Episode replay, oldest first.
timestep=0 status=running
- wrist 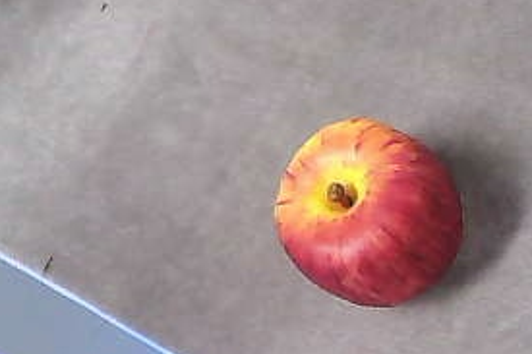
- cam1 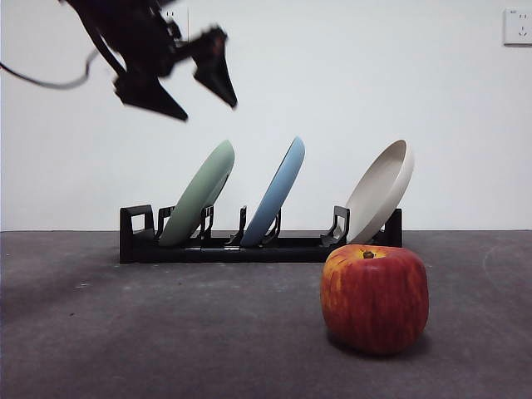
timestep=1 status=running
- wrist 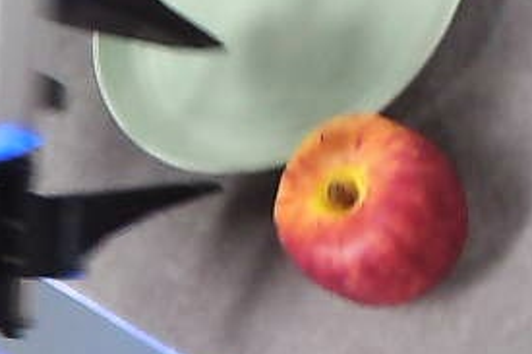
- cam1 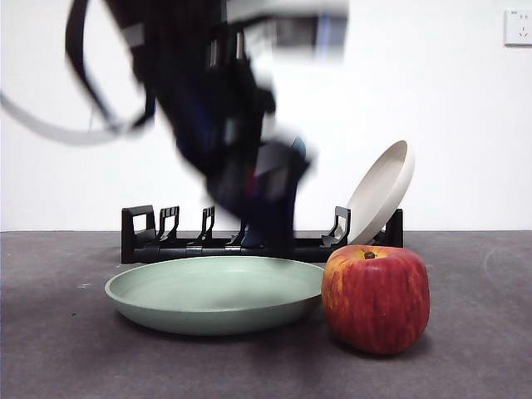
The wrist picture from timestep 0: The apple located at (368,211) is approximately 7 centimeters in width.
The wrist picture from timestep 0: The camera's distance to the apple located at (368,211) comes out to 32 centimeters.
